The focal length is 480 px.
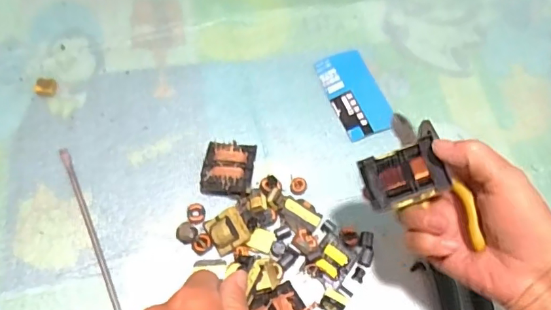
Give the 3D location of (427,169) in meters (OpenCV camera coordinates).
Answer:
(0.107, 0.010, 0.337)

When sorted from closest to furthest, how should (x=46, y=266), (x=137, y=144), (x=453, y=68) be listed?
1. (x=46, y=266)
2. (x=137, y=144)
3. (x=453, y=68)

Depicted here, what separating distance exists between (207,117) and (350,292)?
23.5 centimetres

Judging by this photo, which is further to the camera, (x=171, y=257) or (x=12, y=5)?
(x=12, y=5)

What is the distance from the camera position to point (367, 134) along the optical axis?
520 millimetres

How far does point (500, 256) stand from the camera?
0.32 metres

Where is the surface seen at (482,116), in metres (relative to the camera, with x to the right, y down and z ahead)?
(0.232, -0.043, 0.537)

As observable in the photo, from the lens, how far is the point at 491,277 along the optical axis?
1.047 ft

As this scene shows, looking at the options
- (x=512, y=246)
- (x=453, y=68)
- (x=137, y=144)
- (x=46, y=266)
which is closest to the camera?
(x=512, y=246)

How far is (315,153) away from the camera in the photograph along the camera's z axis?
0.52m

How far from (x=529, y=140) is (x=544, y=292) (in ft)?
0.89

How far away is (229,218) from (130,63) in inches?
9.00

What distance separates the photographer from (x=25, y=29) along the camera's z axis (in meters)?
0.56

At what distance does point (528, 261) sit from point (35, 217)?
42.7 centimetres

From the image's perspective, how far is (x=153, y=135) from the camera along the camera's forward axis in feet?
1.68

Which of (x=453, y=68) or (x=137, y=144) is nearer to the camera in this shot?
(x=137, y=144)

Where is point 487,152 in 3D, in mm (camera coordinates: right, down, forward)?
(139, -1, 314)

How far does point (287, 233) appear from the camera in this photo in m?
0.47

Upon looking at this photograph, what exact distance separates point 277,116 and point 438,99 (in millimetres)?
182

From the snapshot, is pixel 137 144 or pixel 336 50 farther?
pixel 336 50

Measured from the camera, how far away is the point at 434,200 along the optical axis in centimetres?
35.4

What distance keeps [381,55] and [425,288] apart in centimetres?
27.0

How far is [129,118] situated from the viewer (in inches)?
20.47
